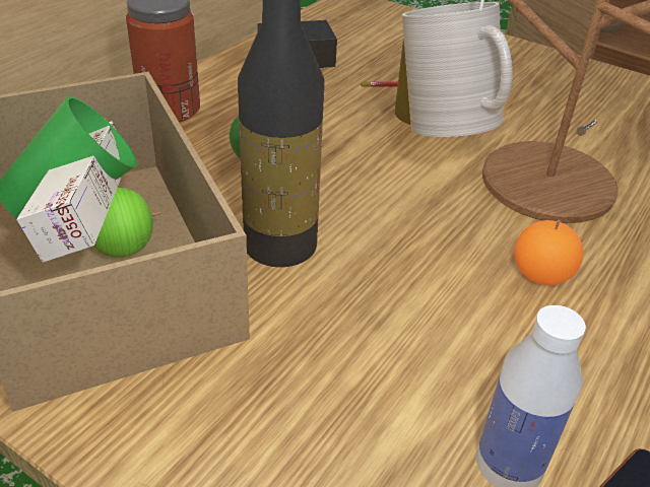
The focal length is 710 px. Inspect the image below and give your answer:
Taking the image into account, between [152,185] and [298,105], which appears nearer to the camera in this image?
[298,105]

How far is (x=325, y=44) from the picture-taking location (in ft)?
3.39

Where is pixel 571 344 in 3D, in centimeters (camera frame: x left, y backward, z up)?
(-15.3, -44.4, -6.3)

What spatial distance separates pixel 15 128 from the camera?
28.94 inches

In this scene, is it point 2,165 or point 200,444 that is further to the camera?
point 2,165

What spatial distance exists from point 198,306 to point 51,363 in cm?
12.0

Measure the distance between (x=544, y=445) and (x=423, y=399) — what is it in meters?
0.12

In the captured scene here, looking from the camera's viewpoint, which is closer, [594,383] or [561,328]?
[561,328]

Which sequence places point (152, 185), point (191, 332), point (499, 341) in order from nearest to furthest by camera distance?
point (191, 332) < point (499, 341) < point (152, 185)

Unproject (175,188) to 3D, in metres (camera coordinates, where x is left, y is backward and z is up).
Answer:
(0.159, -0.759, 0.059)

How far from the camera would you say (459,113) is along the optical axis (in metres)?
0.68

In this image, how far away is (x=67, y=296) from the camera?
522mm

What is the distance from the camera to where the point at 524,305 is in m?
0.69

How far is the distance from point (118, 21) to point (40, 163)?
59.4 cm

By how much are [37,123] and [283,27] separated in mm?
316

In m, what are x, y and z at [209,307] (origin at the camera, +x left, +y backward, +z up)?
(0.096, -0.592, -0.053)

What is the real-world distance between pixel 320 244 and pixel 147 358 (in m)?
0.23

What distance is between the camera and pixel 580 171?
845mm

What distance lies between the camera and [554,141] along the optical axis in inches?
36.35

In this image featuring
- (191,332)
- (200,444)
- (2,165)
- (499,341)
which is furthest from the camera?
(2,165)

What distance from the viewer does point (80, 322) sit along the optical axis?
542mm

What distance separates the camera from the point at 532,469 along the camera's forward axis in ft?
1.68

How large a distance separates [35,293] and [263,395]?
0.648 ft
